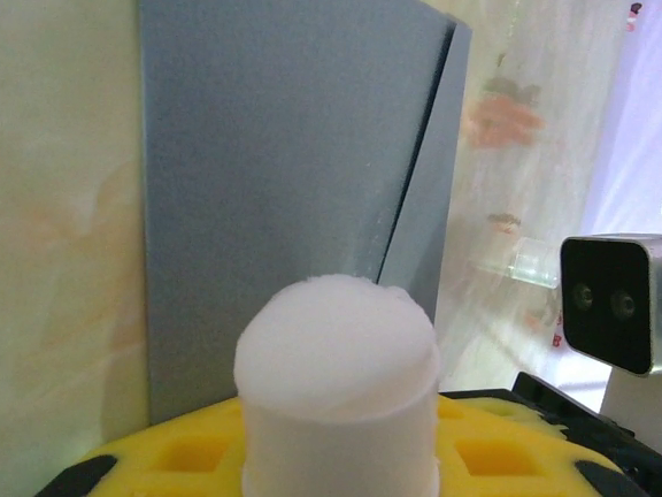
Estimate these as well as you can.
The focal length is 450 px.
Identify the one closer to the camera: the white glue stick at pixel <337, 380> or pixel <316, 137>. The white glue stick at pixel <337, 380>
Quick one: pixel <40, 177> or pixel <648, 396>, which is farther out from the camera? Pixel <648, 396>
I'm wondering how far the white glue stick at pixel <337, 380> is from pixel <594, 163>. 54.3 cm
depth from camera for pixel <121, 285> 6.4 cm
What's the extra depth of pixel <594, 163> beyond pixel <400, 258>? 35.9 cm
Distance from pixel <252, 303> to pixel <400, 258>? 5.9 cm
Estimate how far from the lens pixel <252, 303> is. 8.8 cm
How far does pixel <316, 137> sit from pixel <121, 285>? 4.7 cm
